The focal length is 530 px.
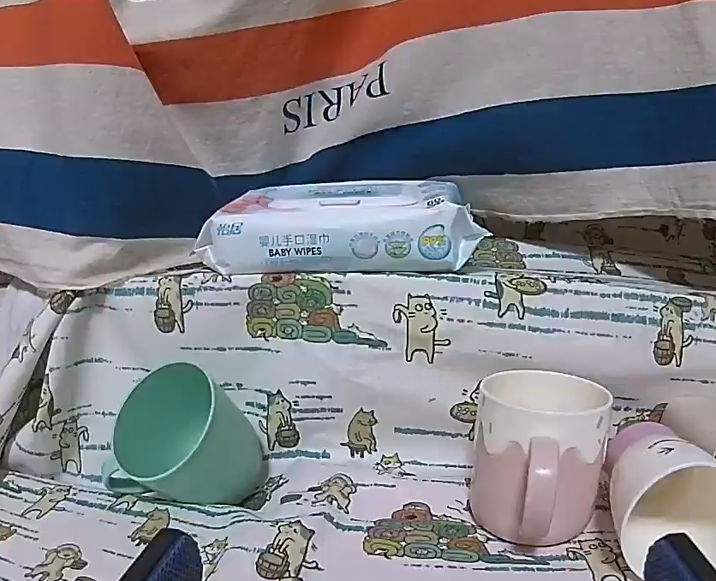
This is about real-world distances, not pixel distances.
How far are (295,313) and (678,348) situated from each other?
0.995 feet

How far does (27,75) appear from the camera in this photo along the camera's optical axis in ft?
1.181

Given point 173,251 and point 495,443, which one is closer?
point 495,443

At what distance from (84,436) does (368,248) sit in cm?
29.8

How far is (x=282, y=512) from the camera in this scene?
325mm

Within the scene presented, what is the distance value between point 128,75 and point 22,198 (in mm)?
134

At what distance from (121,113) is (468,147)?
0.976ft

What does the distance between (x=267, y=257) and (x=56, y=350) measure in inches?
7.87

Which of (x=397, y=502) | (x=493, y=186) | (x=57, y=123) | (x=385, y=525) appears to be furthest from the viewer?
(x=493, y=186)

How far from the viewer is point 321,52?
456mm

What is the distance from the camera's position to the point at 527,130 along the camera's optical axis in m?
0.421

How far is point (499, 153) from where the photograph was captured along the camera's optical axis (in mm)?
437

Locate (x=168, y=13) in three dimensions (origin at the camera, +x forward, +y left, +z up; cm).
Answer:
(40.7, 17.4, 25.5)

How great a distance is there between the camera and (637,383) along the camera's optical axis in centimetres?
37.1

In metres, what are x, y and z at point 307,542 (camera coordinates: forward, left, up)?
(0.288, 0.033, -0.148)

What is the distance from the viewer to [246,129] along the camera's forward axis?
0.472 metres

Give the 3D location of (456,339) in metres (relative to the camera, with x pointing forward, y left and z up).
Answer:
(0.383, -0.072, -0.036)

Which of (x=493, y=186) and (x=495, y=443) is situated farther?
(x=493, y=186)

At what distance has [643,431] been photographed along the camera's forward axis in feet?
1.007

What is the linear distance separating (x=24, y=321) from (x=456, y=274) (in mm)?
373

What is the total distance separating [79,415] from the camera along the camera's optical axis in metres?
0.416

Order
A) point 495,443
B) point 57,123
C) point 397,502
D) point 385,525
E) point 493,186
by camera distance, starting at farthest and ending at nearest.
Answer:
point 493,186
point 57,123
point 397,502
point 385,525
point 495,443
